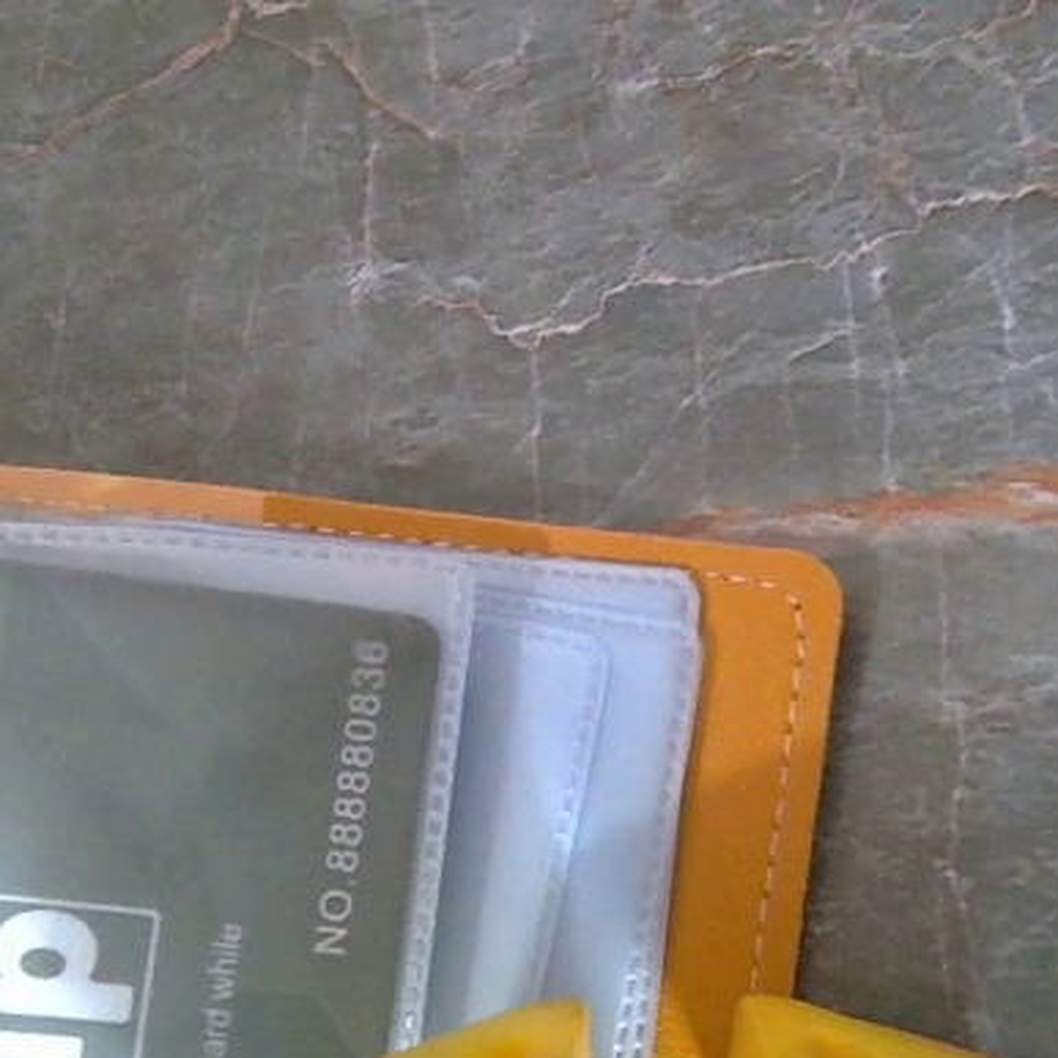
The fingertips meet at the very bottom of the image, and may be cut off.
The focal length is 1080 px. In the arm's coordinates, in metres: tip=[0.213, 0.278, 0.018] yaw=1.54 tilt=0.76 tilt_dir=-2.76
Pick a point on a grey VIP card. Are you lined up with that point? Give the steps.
Grey VIP card: at (111, 851)
Spot straight below the gripper: (677, 1050)
Error right in the picture ≈ -0.044 m
Error up in the picture ≈ 0.017 m
Picture right, in the arm's axes = (cos(yaw), sin(yaw)) = (cos(1.54), sin(1.54)) = (0.031, 1.000)
Picture up, in the arm's axes = (-sin(yaw), cos(yaw)) = (-1.000, 0.031)
Move = error right × picture right + error up × picture up = -0.044 × (0.031, 1.000) + 0.017 × (-1.000, 0.031) = (-0.018, -0.043) m
Target = tip + move = (0.213, 0.278) + (-0.018, -0.043) = (0.195, 0.235) m
Length of the move = √((-0.018)² + (-0.043)²) = 0.047 m
Lined up (within 0.02 m)? 0.047 ≥ 0.02, so no
